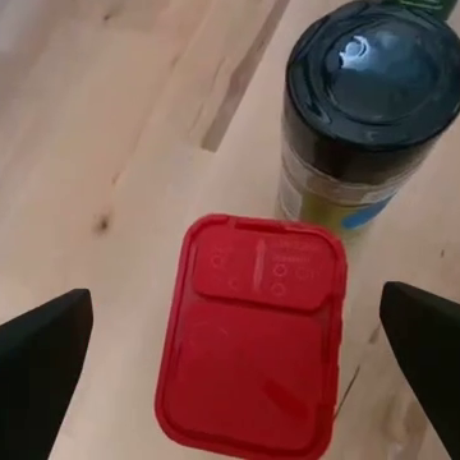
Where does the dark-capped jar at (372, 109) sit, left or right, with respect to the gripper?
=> right
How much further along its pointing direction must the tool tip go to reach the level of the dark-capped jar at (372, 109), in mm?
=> approximately 11 mm
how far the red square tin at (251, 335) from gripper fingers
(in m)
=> approximately 0.013 m
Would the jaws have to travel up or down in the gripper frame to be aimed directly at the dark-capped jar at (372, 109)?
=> up
